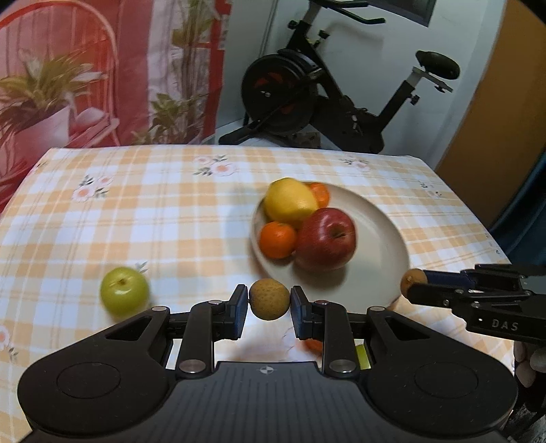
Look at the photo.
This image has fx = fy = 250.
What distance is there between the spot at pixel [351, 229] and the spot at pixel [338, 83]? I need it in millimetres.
Just about 1371 millimetres.
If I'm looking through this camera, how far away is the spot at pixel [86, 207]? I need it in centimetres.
It's roughly 27.6 centimetres from the lens.
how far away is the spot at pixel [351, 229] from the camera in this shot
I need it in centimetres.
24.4 centimetres from the camera.
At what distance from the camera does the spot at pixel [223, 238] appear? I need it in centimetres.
I'd say 28.5 centimetres.
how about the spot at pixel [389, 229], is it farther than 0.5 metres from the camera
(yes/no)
No.
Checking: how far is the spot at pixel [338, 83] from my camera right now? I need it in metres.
1.261 metres.
